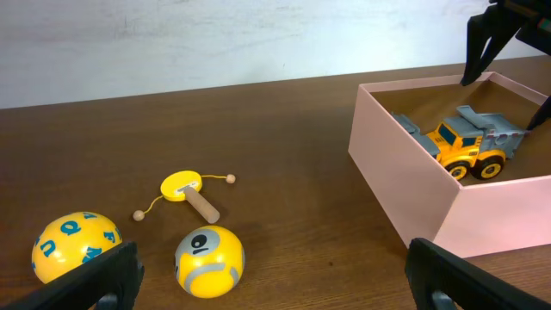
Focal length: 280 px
Input: Robot, is the toy vehicle under 0.15 meters from your finger tips? Answer yes or no.
Output: No.
Input: Give the horizontal offset in the image from the fingertips to the yellow ball @ [81, 235]. Answer in m. No need to be exact. Just the number. Use signs: + is right.
Output: -0.16
